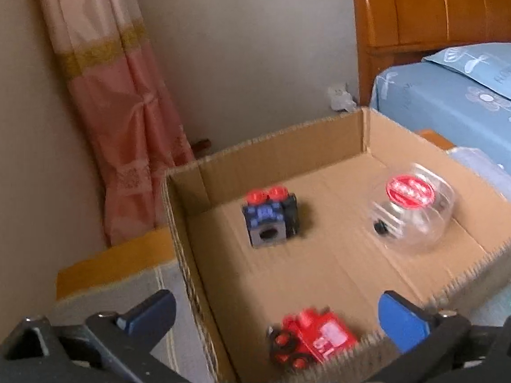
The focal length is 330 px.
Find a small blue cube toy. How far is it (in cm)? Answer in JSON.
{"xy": [270, 212], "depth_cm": 29.9}
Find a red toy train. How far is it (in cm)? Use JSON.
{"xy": [309, 337], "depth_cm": 20.6}
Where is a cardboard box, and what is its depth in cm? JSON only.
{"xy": [242, 289], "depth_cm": 27.2}
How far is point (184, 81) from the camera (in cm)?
100.8
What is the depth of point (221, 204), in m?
0.368
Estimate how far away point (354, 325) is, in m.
0.235
